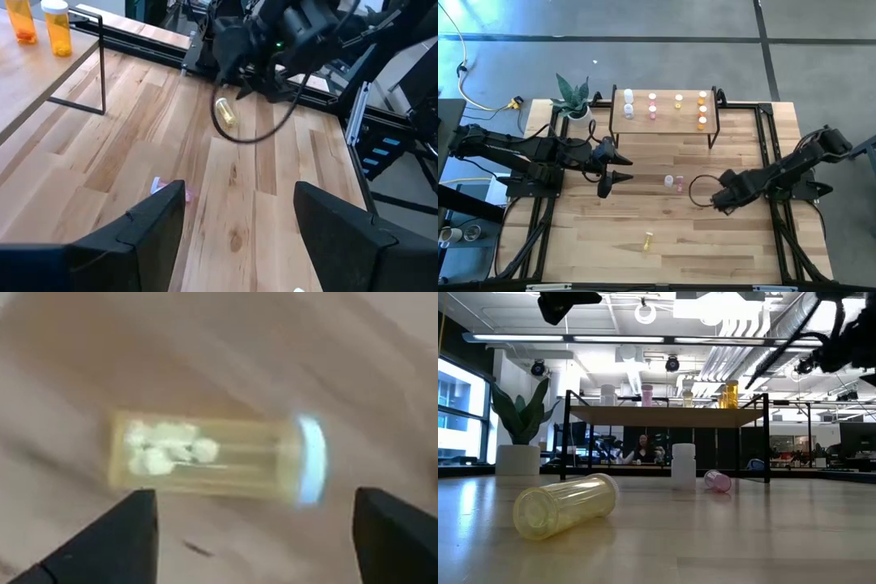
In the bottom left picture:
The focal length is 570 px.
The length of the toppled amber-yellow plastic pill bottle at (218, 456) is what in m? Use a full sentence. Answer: Physically, the toppled amber-yellow plastic pill bottle at (218, 456) is about 0.073 m in length.
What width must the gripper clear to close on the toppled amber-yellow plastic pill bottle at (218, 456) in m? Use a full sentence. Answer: The real-world width of the toppled amber-yellow plastic pill bottle at (218, 456) is close to 0.027 m.
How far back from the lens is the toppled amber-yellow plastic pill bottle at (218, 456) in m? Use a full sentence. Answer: The estimated depth of the toppled amber-yellow plastic pill bottle at (218, 456) from the camera is 0.191 m.
